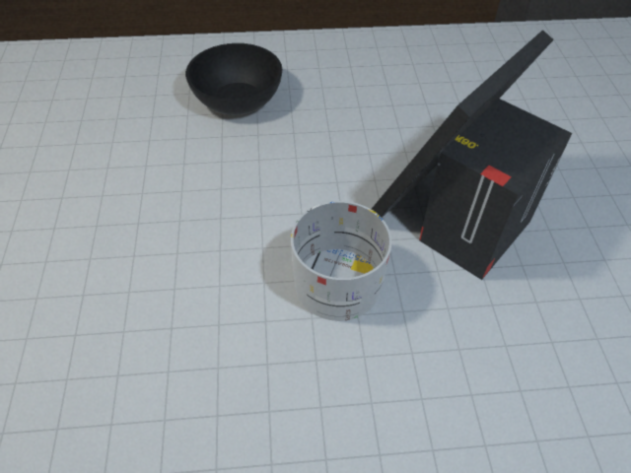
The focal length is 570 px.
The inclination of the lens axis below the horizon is 51 deg.
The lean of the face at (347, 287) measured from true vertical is 1 deg.
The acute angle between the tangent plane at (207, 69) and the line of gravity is 28 deg.
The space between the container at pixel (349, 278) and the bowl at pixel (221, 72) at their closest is 0.15 metres.
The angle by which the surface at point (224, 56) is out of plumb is 20 deg.
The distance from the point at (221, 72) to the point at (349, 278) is 0.30 metres.
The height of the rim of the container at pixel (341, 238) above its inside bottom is 0.05 metres.
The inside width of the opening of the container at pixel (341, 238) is 0.06 metres.
